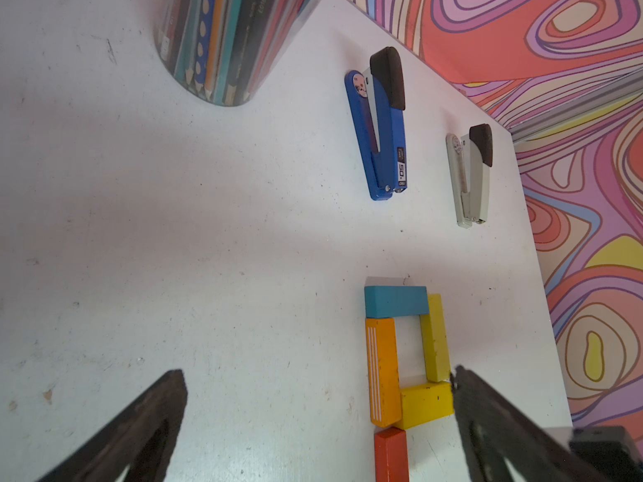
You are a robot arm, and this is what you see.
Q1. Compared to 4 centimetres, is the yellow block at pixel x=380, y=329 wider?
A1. no

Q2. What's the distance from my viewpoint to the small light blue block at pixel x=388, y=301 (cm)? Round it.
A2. 28 centimetres

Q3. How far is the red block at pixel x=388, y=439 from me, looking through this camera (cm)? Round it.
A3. 25 centimetres

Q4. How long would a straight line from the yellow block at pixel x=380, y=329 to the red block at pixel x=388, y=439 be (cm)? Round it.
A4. 9 centimetres

